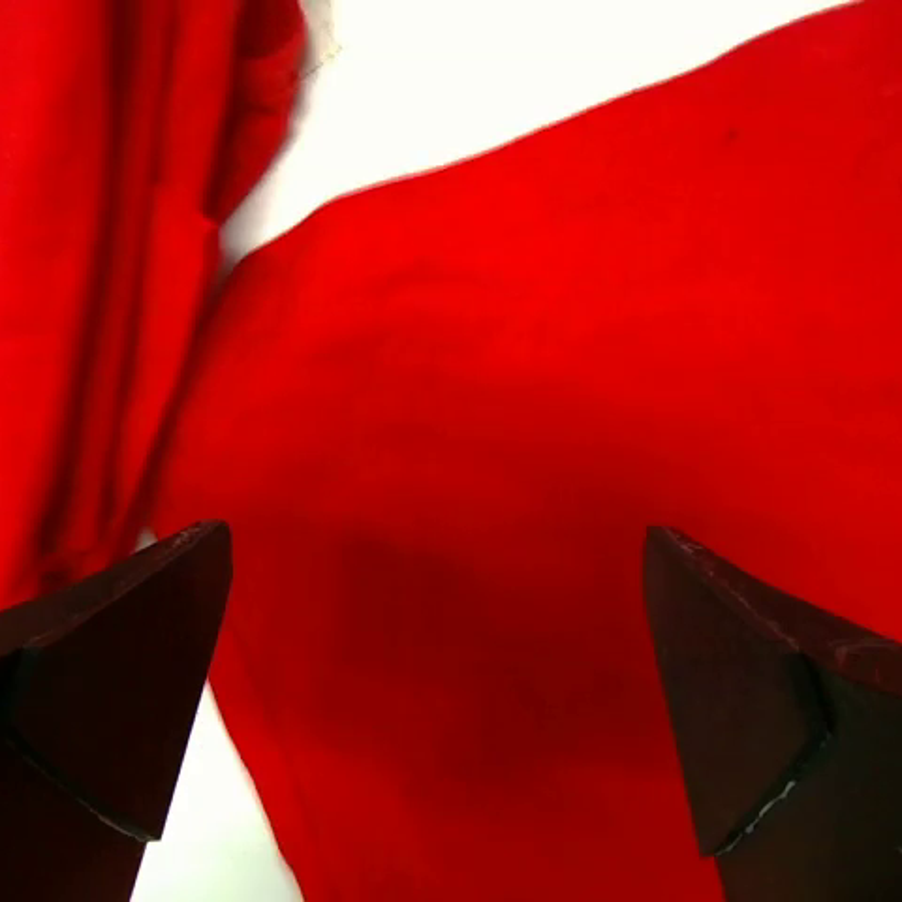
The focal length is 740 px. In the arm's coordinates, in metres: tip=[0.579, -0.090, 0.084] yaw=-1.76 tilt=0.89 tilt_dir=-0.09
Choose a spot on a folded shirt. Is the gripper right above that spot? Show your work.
Folded shirt: pixel (40, 282)
Spot straight below the gripper: (470, 517)
Gap right in the picture ≈ -0.093 m
Gap up in the picture ≈ 0.057 m
Picture right, in the arm's axes = (cos(yaw), sin(yaw)) = (cos(-1.76), sin(-1.76)) = (-0.188, -0.982)
Picture up, in the arm's axes = (-sin(yaw), cos(yaw)) = (0.982, -0.188)
Move = gap right · picture right + gap up · picture up = -0.093 · (-0.188, -0.982) + 0.057 · (0.982, -0.188) = (0.073, 0.081) m
New position = tip + move = (0.579, -0.090) + (0.073, 0.081) = (0.652, -0.009) m
Distance to move = √(0.073² + 0.081²) = 0.109 m
Lined up (within 0.02 m)? 0.109 ≥ 0.02, so no
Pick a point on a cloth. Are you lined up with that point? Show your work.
Cloth: pixel (622, 339)
Spot straight below the gripper: (470, 517)
Gap right in the picture ≈ 0.042 m
Gap up in the picture ≈ 0.050 m
Picture right, in the arm's axes = (cos(yaw), sin(yaw)) = (cos(-1.76), sin(-1.76)) = (-0.188, -0.982)
Picture up, in the arm's axes = (-sin(yaw), cos(yaw)) = (0.982, -0.188)
Move = gap right · picture right + gap up · picture up = 0.042 · (-0.188, -0.982) + 0.050 · (0.982, -0.188) = (0.041, -0.051) m
New position = tip + move = (0.579, -0.090) + (0.041, -0.051) = (0.620, -0.141) m
Distance to move = √(0.041² + (-0.051)²) = 0.065 m
Lined up (within 0.02 m)? 0.065 ≥ 0.02, so no
